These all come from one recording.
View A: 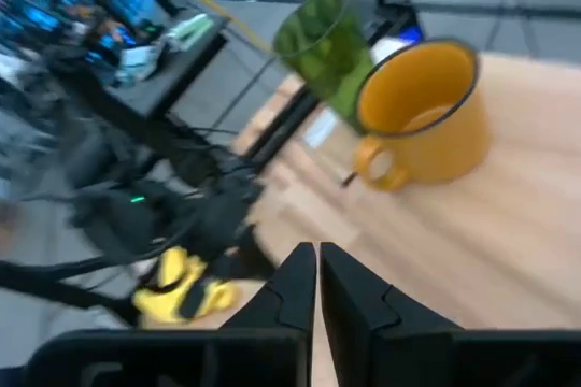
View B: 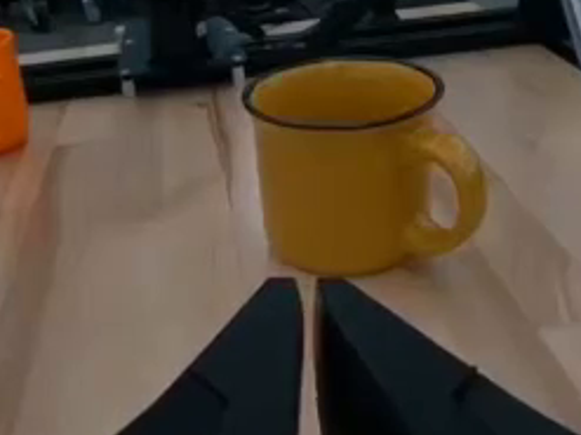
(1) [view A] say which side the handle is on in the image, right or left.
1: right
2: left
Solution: 1
